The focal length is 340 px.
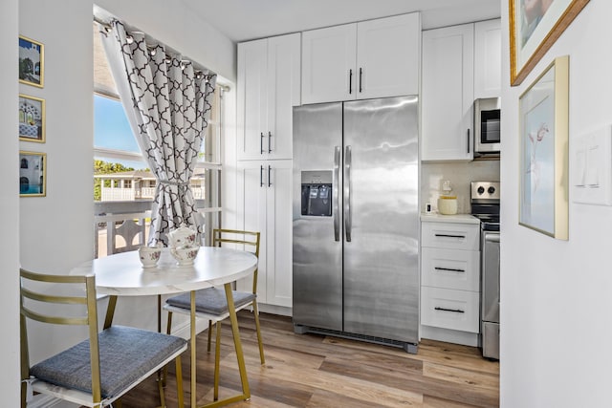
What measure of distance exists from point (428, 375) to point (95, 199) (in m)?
2.43

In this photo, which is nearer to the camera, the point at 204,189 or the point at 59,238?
the point at 59,238

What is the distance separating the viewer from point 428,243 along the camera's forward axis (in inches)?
106

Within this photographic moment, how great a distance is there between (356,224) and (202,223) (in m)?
1.39

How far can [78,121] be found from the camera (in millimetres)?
1867

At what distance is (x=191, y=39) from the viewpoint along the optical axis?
273 cm

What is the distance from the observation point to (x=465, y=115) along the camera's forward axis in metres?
2.85

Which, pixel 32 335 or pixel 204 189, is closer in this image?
pixel 32 335

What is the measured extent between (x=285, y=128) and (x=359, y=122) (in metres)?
0.75

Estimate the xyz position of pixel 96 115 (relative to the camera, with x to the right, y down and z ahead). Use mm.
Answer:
(-1317, -558, 2113)

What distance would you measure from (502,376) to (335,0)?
2588mm

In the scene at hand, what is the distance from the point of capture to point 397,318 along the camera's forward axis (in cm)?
259

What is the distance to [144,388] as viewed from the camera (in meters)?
2.04

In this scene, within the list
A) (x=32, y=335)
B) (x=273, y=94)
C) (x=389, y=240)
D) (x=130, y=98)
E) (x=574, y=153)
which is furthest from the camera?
(x=273, y=94)

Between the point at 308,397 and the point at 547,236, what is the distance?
5.53ft

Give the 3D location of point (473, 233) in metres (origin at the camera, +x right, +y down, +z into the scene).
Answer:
(1.28, 0.23, 2.58)

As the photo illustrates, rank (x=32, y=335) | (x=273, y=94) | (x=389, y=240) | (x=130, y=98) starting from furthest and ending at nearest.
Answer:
(x=273, y=94), (x=389, y=240), (x=130, y=98), (x=32, y=335)

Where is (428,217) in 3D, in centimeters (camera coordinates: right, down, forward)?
(99, 11, 272)

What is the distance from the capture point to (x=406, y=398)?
197 cm

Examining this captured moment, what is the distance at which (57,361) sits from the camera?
134 centimetres

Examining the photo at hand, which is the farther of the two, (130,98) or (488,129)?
(488,129)

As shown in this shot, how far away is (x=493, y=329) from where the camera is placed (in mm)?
2434

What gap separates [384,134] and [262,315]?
2.04 m
